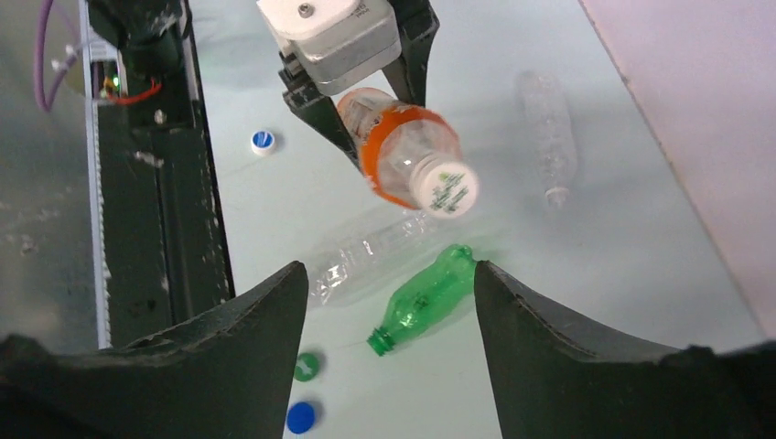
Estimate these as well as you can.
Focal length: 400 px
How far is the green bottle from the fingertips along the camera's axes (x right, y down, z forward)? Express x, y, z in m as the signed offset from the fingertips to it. (0.041, 0.070, 0.296)
